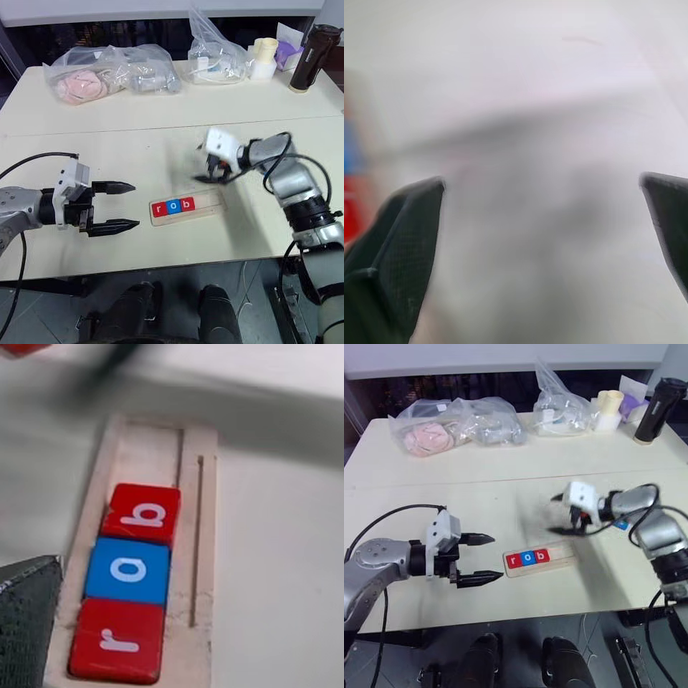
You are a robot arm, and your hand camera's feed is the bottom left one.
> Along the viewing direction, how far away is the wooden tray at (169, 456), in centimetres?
27.6 centimetres
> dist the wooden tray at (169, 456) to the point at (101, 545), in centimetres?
7.6 centimetres
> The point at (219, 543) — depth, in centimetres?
24.1 centimetres
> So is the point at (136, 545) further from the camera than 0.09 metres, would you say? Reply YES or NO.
YES
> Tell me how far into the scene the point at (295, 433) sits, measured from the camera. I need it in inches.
12.3 inches
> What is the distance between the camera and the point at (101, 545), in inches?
8.6 inches
